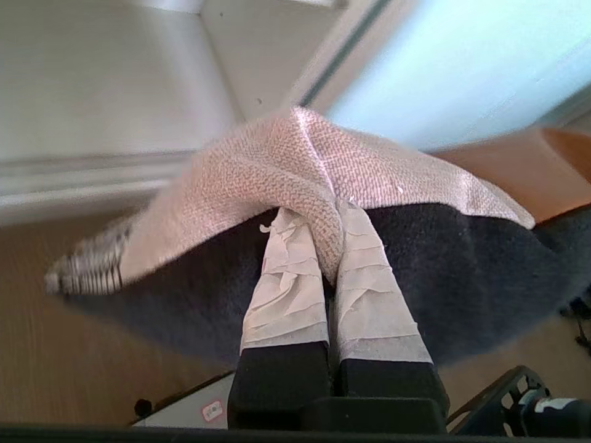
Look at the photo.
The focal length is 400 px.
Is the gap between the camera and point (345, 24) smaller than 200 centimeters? Yes.
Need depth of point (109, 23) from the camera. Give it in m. 1.026 meters.
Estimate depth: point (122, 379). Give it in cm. 74.4 centimeters.
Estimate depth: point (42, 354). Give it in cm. 69.3 centimeters.
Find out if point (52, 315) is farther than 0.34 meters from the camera Yes.
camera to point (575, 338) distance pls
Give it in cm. 153.3 centimeters.
